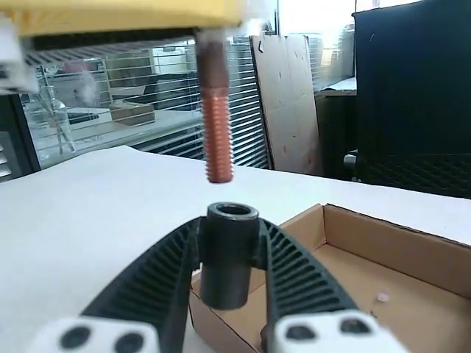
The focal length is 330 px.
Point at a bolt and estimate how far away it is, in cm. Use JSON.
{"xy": [217, 111], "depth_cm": 10.0}
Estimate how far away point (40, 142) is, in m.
0.604
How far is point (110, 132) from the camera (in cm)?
74.1
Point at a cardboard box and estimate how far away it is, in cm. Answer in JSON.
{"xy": [401, 246], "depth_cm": 26.6}
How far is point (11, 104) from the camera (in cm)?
54.6
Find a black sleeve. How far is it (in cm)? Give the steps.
Position in the image: (229, 254)
Edges: (224, 310), (231, 202)
Apparent span = √((231 - 224)² + (310 - 202)²) = 108 px
Actual span ≈ 4.2 cm
Distance = focal length × actual span / apparent span = 330 × 4.2 / 108 = 12.8 cm
